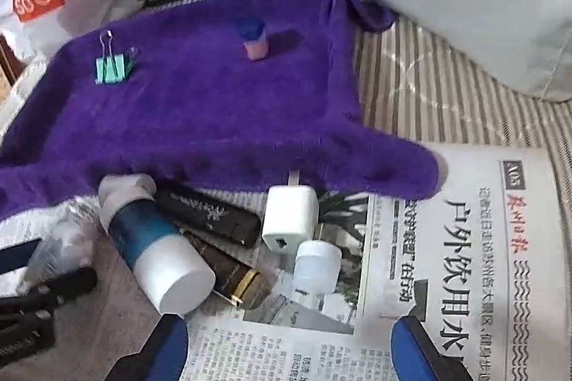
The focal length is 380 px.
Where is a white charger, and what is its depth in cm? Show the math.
Pixel: (290, 221)
Edges: (284, 254), (297, 179)
Apparent span = √((297 − 284)² + (254 − 179)²) = 76 px
Real span ≈ 4.2 cm
Distance from the camera = focal length × real span ÷ apparent span = 380 × 4.2 ÷ 76 = 21.0 cm
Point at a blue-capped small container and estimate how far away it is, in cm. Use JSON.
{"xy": [249, 27], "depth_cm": 27.2}
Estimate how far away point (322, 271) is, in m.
0.18
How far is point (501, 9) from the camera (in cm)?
19.1
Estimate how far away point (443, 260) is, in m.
0.19
